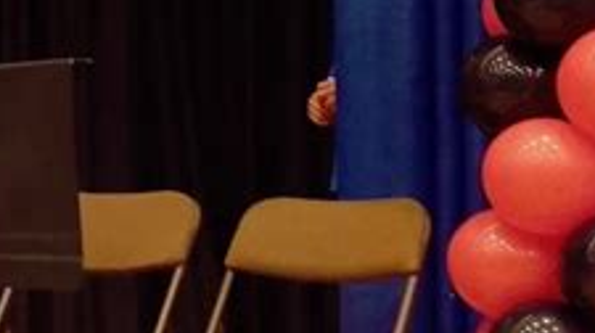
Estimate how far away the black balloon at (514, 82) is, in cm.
364.3
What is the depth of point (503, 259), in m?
3.605
